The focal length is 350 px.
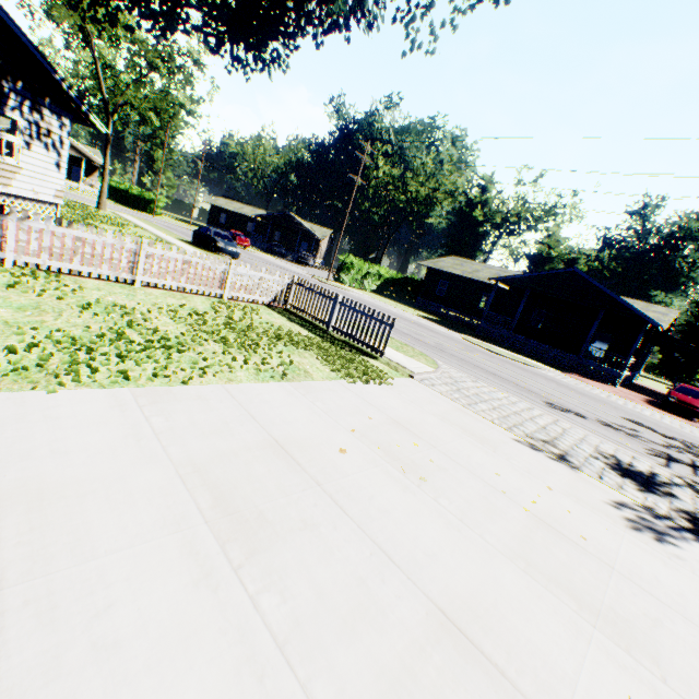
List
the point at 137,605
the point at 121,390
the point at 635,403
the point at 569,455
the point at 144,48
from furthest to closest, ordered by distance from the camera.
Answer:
the point at 144,48 > the point at 635,403 > the point at 569,455 > the point at 121,390 > the point at 137,605

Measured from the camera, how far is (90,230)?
841cm

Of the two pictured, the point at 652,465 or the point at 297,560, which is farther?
the point at 652,465

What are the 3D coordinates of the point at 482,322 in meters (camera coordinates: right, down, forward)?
(10.93, -2.20, 28.80)

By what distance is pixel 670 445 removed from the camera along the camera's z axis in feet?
37.1

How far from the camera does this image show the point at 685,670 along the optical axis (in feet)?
9.80

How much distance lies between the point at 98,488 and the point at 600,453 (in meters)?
9.24

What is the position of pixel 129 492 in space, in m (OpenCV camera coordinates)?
(-1.86, 1.21, 2.96)

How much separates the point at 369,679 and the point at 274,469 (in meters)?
2.07

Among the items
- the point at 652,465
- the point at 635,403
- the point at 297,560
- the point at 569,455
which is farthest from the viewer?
the point at 635,403

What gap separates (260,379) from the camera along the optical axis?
20.0 ft

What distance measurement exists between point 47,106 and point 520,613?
19798 mm

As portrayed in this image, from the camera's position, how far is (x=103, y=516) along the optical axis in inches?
105

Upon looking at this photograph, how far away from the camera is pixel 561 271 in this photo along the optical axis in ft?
80.8

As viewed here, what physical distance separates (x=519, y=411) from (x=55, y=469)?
9.38 m

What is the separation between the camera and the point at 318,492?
146 inches

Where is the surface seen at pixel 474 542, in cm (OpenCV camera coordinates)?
(133, 206, 373)

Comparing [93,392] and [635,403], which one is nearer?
[93,392]

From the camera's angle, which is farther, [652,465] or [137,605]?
[652,465]

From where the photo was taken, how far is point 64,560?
2.28m

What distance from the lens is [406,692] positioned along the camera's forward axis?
7.10 ft

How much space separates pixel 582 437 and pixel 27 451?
10.4 m

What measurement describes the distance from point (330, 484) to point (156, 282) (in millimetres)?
8536
